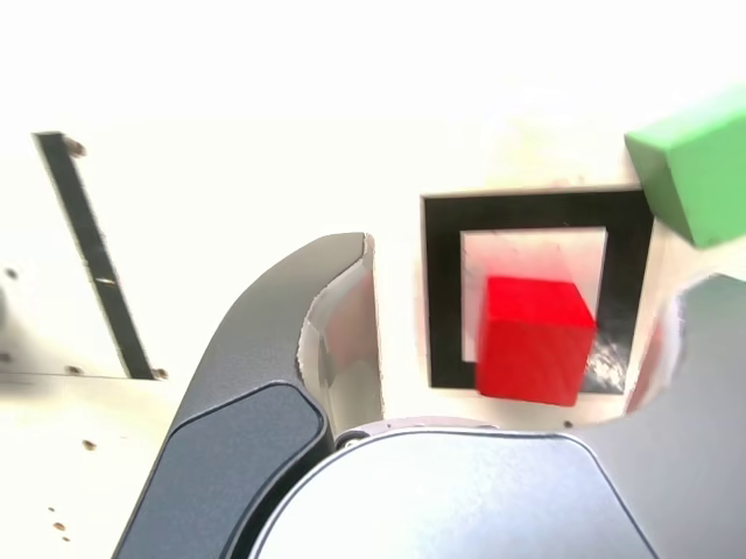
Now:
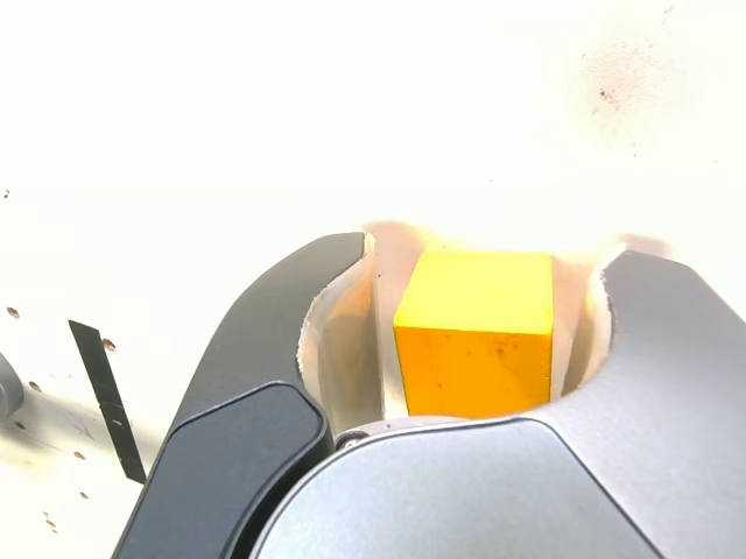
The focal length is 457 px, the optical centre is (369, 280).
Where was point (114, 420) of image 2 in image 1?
[103, 283]
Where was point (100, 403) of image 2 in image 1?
[84, 261]
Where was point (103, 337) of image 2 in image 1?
[71, 143]
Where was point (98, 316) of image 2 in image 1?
[61, 111]
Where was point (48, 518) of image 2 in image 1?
[60, 521]
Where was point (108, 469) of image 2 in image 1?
[110, 379]
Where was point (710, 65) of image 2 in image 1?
out of view
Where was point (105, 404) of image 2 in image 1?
[89, 260]
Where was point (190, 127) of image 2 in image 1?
out of view
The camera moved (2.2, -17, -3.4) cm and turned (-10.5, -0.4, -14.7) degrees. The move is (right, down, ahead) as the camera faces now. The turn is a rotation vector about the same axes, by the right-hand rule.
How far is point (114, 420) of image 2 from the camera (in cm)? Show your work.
Match in image 1: (103, 283)
Lens distortion: small
With the camera's turn undone = (103, 283) rotated by (10.5, 0.4, 14.7) degrees = (118, 130)
Shift in y = 130 - 420 = -290 px
Pixels from centre = 130 - 280 = -150 px
Depth = (focal length · move down - pixels from centre · move ahead) / shift = (457 · (-17) - (-150) · (-3.4)) / (-290) = (-7769 - 510) / (-290) = -8279 / (-290) = 28.5 cm
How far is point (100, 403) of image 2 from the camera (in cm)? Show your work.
Match in image 1: (84, 261)
Lens distortion: small
With the camera's turn undone = (84, 261) rotated by (10.5, 0.4, 14.7) degrees = (103, 102)
Shift in y = 102 - 403 = -301 px
Pixels from centre = 102 - 280 = -178 px
Depth = (focal length · move down - pixels from centre · move ahead) / shift = (457 · (-17) - (-178) · (-3.4)) / (-301) = (-7769 - 605.2) / (-301) = -8374.2 / (-301) = 27.8 cm
